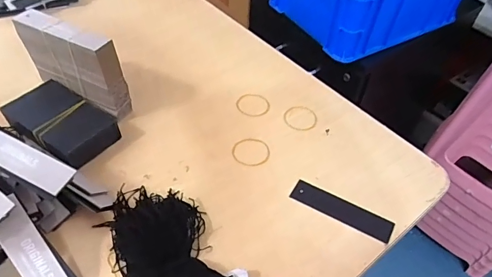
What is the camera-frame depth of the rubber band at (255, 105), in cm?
56.5
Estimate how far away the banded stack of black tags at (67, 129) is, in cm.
49.5
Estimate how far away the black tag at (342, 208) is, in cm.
46.4
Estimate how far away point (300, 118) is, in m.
0.55
